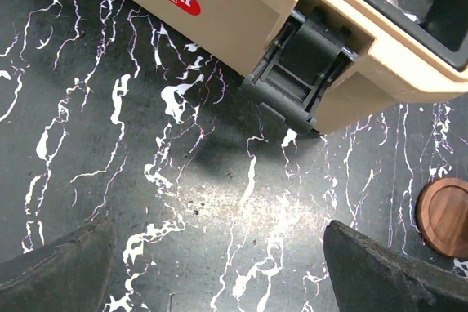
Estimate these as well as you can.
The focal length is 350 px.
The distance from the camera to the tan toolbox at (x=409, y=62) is 20.6 cm.
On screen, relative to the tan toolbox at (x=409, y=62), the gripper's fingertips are lower.
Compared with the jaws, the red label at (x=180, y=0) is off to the left.
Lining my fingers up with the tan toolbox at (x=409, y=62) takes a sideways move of 11.2 cm right.
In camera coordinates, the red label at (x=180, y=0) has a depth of 30.3 cm.
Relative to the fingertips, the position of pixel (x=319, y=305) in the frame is lower.
